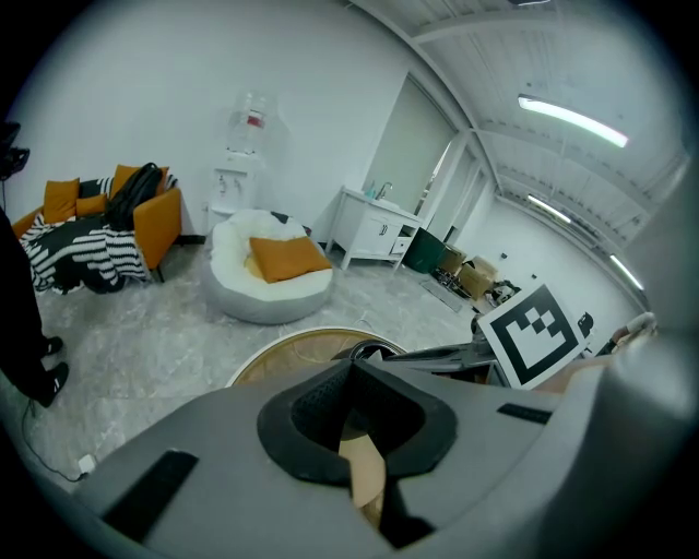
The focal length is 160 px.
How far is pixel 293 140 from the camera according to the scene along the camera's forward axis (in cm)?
115.2

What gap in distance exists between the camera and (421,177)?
7.408 feet

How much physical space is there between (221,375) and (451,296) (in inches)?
106.17

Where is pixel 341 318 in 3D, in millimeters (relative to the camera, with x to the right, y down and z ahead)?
(-79, 297, 1157)

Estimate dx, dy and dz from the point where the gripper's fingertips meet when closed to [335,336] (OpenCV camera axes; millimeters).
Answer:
(-57, 125, 362)

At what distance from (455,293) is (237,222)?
2918mm

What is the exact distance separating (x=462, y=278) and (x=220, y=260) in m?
3.25

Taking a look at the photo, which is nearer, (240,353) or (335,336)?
(335,336)

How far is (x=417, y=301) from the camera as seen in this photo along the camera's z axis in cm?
175.6

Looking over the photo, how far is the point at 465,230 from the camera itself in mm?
3929

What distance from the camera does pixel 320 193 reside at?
1596 mm

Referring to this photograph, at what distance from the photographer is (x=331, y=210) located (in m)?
1.77

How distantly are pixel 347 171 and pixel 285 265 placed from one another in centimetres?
126.5

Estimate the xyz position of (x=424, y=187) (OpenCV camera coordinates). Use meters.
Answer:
(1.200, -1.502, 2.426)

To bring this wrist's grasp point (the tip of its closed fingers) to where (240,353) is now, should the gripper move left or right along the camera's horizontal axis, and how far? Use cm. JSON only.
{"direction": "left", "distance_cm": 56.8}

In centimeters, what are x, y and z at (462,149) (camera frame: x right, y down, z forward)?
(193.9, -225.9, 213.7)

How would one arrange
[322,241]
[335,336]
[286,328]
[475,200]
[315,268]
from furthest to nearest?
[475,200], [322,241], [315,268], [286,328], [335,336]

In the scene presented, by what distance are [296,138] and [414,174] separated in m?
1.77

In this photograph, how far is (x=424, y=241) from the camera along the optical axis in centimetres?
228.8

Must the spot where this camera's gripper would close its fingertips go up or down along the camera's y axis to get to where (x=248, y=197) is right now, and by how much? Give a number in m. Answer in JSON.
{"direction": "up", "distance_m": 0.627}

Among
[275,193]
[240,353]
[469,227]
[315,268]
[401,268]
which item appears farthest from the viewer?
[469,227]

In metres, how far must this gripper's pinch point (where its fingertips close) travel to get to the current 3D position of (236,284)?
0.87

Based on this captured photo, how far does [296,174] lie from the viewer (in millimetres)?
1355

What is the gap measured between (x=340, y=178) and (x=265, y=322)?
1.55 m

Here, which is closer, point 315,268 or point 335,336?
point 335,336

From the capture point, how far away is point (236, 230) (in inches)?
35.27

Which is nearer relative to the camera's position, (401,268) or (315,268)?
(315,268)
